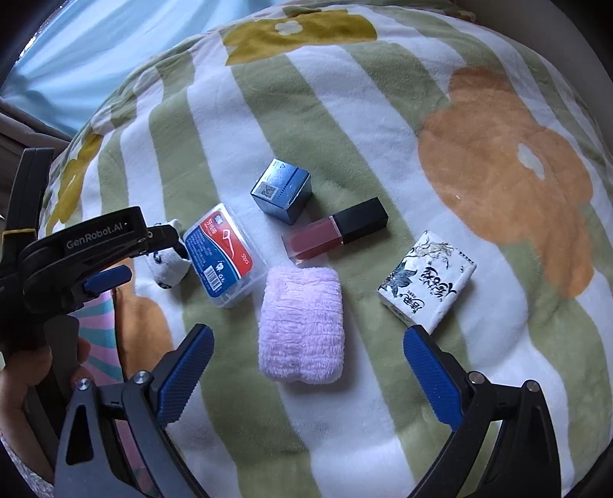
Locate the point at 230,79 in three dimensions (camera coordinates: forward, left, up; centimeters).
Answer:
(21.2, 9.3, 22.2)

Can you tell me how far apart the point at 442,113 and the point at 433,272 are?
0.18m

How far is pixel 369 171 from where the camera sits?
18.8cm

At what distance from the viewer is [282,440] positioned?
0.14 metres

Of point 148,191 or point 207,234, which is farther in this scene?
point 148,191

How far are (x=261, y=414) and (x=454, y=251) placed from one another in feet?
0.61

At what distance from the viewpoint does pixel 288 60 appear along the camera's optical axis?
0.20 m

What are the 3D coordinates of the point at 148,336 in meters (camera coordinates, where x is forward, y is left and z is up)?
(0.185, 0.159, -0.076)

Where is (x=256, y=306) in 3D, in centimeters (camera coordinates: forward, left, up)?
(17.6, 3.9, -3.6)

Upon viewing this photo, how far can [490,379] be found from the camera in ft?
0.39

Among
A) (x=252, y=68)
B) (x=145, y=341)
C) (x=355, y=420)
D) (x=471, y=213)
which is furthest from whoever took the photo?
(x=252, y=68)

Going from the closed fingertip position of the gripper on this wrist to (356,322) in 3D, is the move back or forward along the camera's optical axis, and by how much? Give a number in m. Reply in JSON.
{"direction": "forward", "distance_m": 0.029}

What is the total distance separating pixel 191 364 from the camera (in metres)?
0.08

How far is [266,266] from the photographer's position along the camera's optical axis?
7.30 inches

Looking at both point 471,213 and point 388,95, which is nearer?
point 471,213

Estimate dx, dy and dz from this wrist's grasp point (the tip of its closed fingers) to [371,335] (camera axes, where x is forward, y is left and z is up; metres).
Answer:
(0.024, -0.044, -0.016)

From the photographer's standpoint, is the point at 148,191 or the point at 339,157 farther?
the point at 148,191

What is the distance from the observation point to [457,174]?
0.563 feet

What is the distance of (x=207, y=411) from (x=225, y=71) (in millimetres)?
380

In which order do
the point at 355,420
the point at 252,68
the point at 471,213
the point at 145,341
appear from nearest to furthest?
the point at 355,420, the point at 471,213, the point at 145,341, the point at 252,68

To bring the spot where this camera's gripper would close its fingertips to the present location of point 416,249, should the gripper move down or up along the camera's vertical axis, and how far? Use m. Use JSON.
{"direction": "up", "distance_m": 0.044}

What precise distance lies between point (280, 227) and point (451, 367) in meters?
0.16

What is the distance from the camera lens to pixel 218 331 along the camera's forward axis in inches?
6.90

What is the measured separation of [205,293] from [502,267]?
0.25m

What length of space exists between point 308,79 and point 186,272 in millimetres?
234

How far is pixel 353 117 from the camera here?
19.4 cm

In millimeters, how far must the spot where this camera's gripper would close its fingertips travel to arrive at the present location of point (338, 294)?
28
